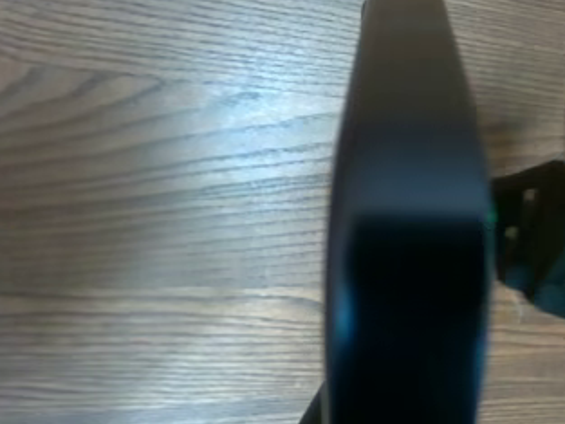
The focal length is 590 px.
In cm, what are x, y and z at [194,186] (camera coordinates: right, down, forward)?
(-5.0, -1.5, 35.4)

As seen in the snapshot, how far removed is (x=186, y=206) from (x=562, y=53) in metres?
0.28

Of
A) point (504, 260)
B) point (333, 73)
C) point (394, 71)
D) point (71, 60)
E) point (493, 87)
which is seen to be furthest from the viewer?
point (493, 87)

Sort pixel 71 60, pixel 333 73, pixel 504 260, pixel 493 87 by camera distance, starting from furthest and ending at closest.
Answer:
pixel 493 87 → pixel 333 73 → pixel 71 60 → pixel 504 260

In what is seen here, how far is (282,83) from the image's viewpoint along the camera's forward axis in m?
0.36

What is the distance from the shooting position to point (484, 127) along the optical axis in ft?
1.29

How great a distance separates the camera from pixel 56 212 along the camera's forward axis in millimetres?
340

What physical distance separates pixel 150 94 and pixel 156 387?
0.562 feet

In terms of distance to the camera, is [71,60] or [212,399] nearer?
[71,60]

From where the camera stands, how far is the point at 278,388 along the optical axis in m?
0.38

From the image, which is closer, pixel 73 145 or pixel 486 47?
pixel 73 145

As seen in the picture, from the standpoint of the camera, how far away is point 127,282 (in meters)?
0.35

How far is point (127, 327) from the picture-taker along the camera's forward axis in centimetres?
35.5

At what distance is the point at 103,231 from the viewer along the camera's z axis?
0.35m

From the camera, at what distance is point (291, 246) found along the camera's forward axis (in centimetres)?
37.2

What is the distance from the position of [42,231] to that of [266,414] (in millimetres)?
173

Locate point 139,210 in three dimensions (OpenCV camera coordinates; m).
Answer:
(-0.080, -0.001, 0.349)

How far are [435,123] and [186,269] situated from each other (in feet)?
1.03

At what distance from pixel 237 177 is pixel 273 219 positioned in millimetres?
34

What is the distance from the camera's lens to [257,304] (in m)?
0.37

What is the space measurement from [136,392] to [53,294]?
0.245 feet

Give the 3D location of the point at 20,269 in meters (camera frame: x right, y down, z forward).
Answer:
(-0.140, 0.031, 0.339)

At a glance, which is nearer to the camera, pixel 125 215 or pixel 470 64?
pixel 125 215
